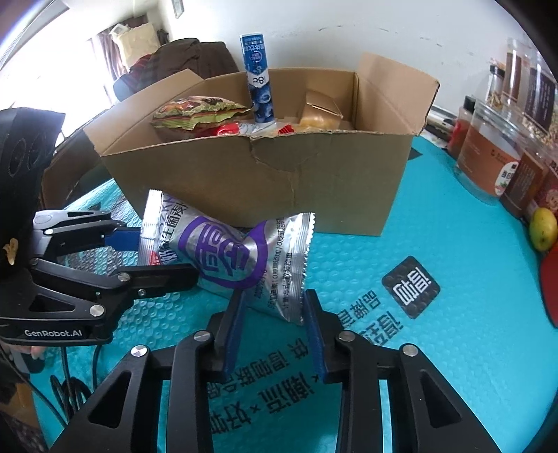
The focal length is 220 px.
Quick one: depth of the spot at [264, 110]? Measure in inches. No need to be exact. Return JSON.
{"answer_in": 10}
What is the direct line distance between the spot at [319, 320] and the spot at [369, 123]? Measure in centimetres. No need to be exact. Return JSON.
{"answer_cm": 20}
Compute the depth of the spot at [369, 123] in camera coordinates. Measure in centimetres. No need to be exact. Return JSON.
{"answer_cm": 19}
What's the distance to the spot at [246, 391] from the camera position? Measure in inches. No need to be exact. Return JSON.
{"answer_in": 4}
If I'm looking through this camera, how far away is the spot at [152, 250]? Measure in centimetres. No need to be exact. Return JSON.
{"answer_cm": 13}
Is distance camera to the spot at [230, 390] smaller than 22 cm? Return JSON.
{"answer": true}
